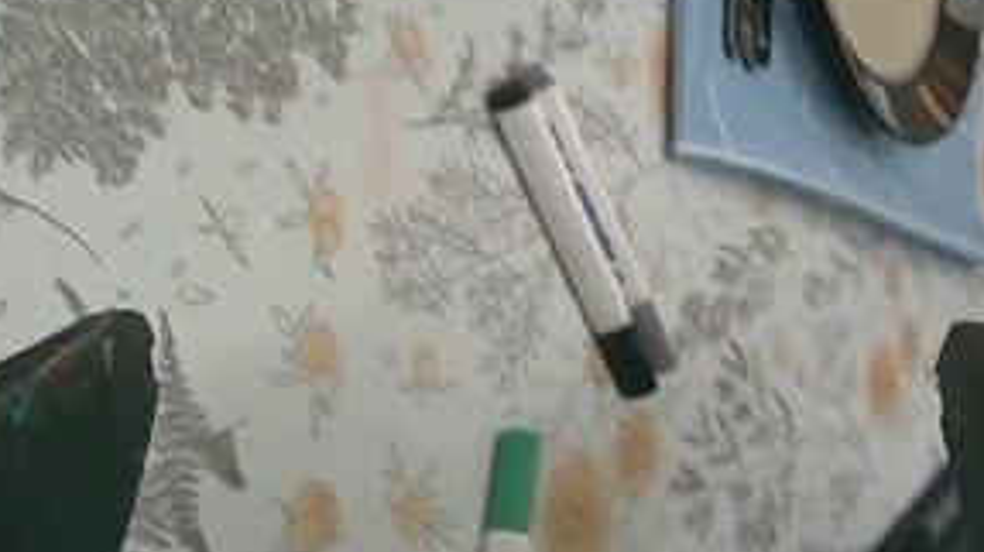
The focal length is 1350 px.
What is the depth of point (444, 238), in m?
0.39
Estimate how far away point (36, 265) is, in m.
0.28
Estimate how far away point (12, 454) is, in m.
0.11
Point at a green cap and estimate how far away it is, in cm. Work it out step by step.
Location: (519, 457)
Opposite edges: (508, 528), (521, 429)
Size in pixels = sqrt((521 - 508)^2 + (528 - 429)^2) = 100 px
Physical size ≈ 2.9 cm
Depth = focal length * physical size / size in pixels = 1350 * 2.9 / 100 = 39.1 cm
